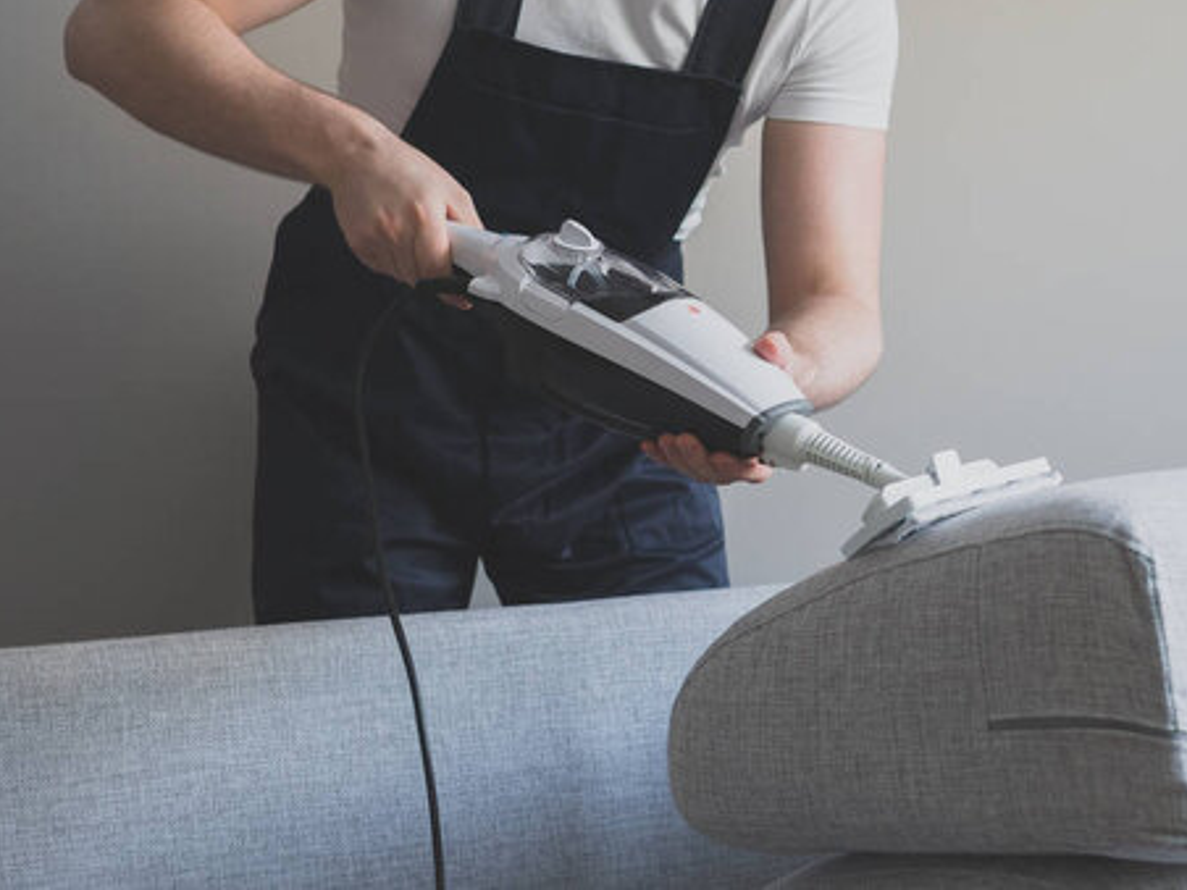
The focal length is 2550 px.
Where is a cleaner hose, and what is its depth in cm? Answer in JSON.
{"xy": [823, 452], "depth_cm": 181.3}
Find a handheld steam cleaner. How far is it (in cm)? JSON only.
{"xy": [691, 374], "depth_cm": 189.4}
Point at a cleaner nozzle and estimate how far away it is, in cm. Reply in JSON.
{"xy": [944, 494], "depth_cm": 169.2}
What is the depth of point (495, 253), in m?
1.98
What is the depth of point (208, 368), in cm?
278.9
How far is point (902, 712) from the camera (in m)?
1.58
